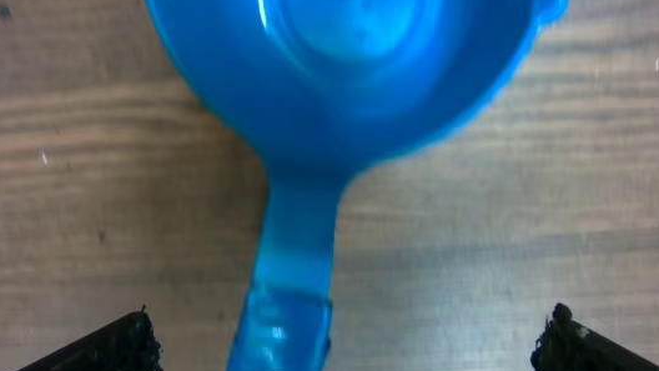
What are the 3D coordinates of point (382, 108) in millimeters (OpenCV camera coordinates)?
(17, -25, 132)

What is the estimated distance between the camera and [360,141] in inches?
4.14

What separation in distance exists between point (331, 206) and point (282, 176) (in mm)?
14

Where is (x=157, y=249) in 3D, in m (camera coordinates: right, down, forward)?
(-0.067, 0.025, 0.162)

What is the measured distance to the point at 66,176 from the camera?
0.158 meters

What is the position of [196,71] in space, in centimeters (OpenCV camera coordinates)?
(-3.0, -2.6, 9.5)

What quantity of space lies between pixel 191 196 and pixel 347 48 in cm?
7.8

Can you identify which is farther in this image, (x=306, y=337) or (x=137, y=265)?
(x=137, y=265)

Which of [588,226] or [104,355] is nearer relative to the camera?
[104,355]

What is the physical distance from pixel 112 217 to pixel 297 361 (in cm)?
9.6

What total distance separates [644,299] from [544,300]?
3.9cm

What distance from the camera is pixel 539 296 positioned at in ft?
0.499

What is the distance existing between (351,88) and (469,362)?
4.78 inches

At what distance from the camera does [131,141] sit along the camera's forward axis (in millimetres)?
151

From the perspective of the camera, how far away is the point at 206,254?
161 millimetres

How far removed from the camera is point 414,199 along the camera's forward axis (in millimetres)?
146

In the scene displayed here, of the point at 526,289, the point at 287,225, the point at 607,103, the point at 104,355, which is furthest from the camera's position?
the point at 526,289

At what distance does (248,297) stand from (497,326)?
0.344 ft

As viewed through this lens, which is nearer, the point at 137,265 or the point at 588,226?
the point at 588,226

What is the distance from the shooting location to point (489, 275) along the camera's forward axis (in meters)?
0.152

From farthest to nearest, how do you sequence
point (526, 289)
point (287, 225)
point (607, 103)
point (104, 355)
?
1. point (526, 289)
2. point (607, 103)
3. point (287, 225)
4. point (104, 355)

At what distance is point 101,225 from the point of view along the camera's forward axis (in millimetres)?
162

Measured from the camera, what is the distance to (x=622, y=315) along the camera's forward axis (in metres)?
0.151
